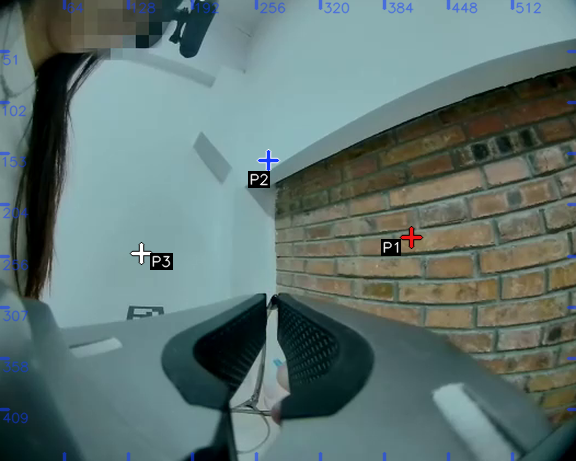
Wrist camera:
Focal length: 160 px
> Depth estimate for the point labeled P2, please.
0.552 m
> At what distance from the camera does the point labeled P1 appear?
0.362 m
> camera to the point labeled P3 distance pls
0.489 m
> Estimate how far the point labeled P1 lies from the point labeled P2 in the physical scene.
0.498 m
